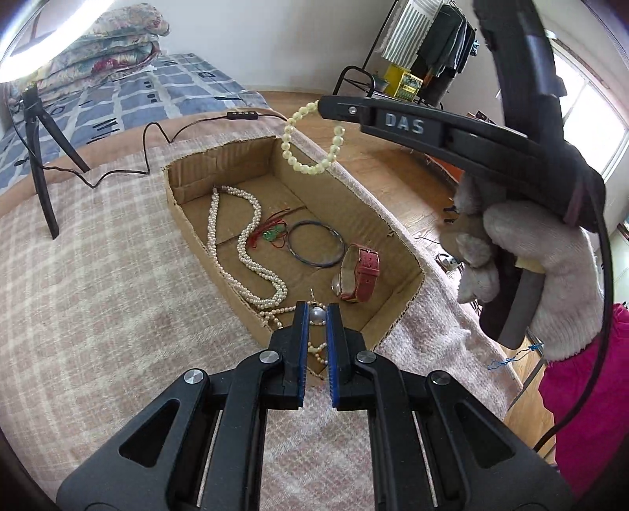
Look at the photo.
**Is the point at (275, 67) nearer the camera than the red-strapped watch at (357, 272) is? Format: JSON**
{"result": false}

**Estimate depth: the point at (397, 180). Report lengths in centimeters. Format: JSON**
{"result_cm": 119.2}

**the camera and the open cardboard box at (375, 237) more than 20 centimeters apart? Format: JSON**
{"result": true}

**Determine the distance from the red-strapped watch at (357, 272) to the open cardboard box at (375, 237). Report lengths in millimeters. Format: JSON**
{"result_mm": 75}

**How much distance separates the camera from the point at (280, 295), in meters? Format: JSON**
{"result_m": 0.222}

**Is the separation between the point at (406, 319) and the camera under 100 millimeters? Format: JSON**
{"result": false}

